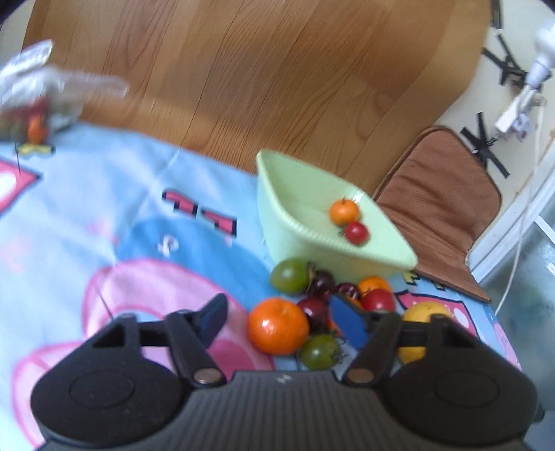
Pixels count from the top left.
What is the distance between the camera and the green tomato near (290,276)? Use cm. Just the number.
19.5

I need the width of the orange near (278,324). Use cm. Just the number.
3.9

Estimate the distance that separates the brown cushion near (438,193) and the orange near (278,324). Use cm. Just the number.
45.1

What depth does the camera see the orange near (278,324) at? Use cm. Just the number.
14.8

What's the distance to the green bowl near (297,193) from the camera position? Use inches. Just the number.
13.4

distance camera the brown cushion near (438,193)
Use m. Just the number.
0.443

